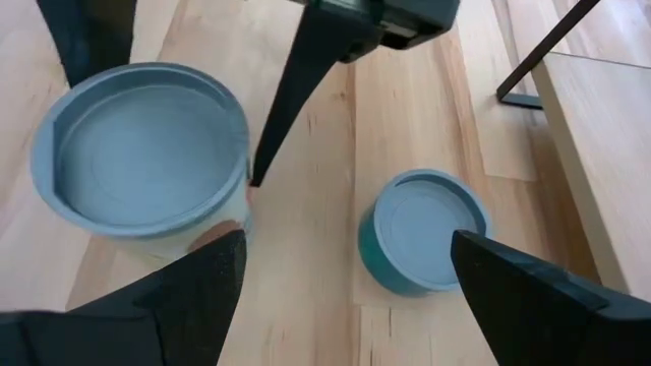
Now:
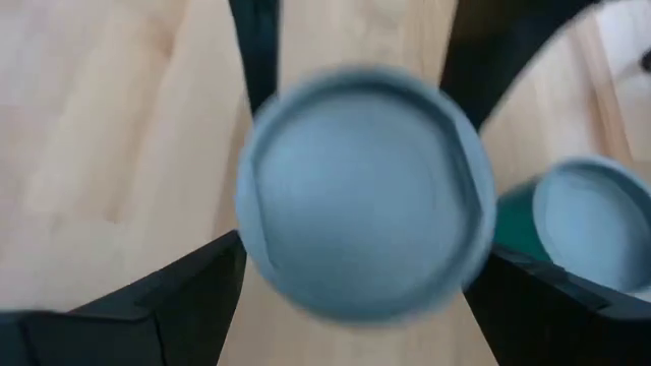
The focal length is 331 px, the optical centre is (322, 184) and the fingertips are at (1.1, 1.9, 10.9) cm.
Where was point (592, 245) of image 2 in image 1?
[424, 245]
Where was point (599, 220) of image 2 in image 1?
[433, 222]
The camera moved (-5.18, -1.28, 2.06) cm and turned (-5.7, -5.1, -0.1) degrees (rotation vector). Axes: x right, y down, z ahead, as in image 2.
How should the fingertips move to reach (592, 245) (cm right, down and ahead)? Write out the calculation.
In image 1: (424, 245)
Lens distortion: small
Corrected for the turn = (424, 245) rotated by (5.7, 5.1, 0.1) degrees = (456, 213)
Shift in x = 456 - 592 = -136 px
Pixels from centre = 456 - 322 = 134 px
Depth = (focal length * move right - pixels from centre * move ahead) / shift = (331 * (-5.18) - 134 * 2.06) / (-136) = (-1714.58 - 276.04) / (-136) = -1990.62 / (-136) = 14.6 cm
Right of the camera ≈ 12.1 cm
Down from the camera ≈ 2.7 cm
From the fingertips = (right, down, depth) - fingertips = (12.1, 2.7, 14.6) - (1.1, 1.9, 10.9) = (11.0, 0.8, 3.7) cm
Is that point where the fingertips would close? no
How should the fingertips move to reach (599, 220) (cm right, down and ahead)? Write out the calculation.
In image 1: (433, 222)
Lens distortion: small
Corrected for the turn = (433, 222) rotated by (5.7, 5.1, 0.1) degrees = (466, 190)
Shift in x = 466 - 599 = -133 px
Pixels from centre = 466 - 322 = 144 px
Depth = (focal length * move right - pixels from centre * move ahead) / shift = (331 * (-5.18) - 144 * 2.06) / (-133) = (-1714.58 - 296.64) / (-133) = -2011.22 / (-133) = 15.1 cm
Right of the camera ≈ 12.8 cm
Down from the camera ≈ 1.6 cm
From the fingertips = (right, down, depth) - fingertips = (12.8, 1.6, 15.1) - (1.1, 1.9, 10.9) = (11.7, -0.3, 4.2) cm
Is that point where the fingertips would close? no
